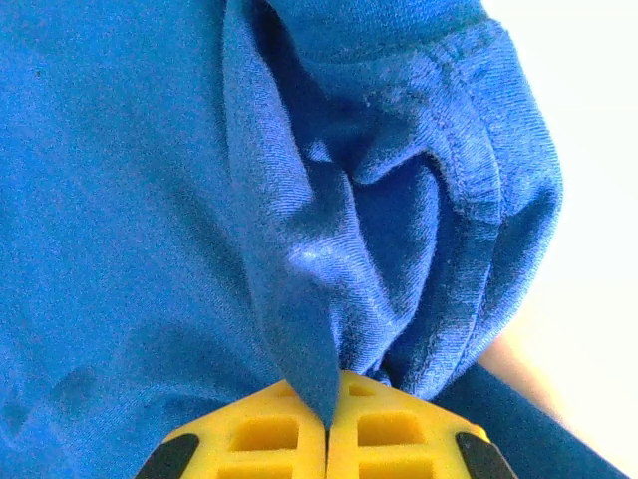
Is it point [451, 123] or point [165, 261] that's farther from the camera?
=> point [165, 261]
Identify whichever of point [93, 120] and point [431, 399] lies farther from the camera.
=> point [93, 120]
Say the depth of point [117, 188]. Round it. Say it as you would aloud.
=> thirteen centimetres
camera to point [31, 111] distance pls
Round it. Say it as you would aloud.
=> fourteen centimetres
camera to point [494, 352] distance pls
Round it. Say it as you would aloud.
=> ten centimetres
What's the spatial distance between point [117, 188] and point [451, 123]? Round it. Say it as you would aloud.
=> eleven centimetres
